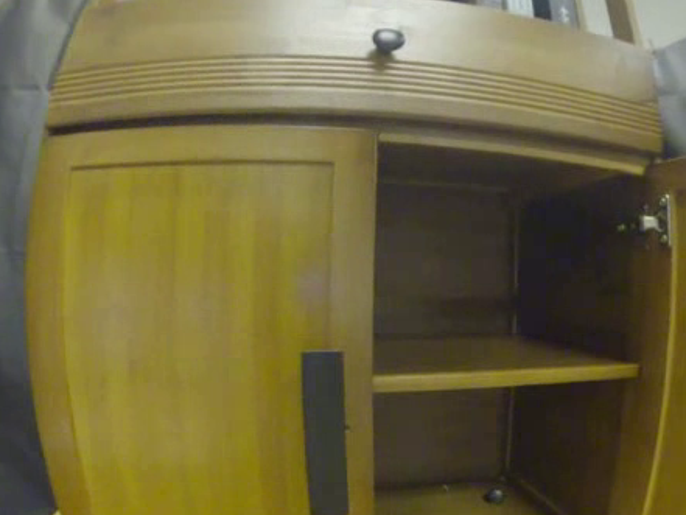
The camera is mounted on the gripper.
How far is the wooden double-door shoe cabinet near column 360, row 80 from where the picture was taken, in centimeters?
39 centimeters
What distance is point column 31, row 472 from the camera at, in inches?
30 inches
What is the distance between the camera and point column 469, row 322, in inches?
31 inches
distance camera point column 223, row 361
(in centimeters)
35 centimeters
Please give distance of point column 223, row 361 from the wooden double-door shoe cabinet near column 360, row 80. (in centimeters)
27 centimeters
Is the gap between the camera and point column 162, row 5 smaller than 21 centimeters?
No
